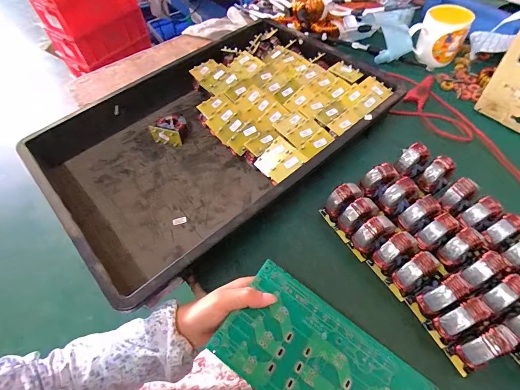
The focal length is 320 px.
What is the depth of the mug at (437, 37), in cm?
64.5
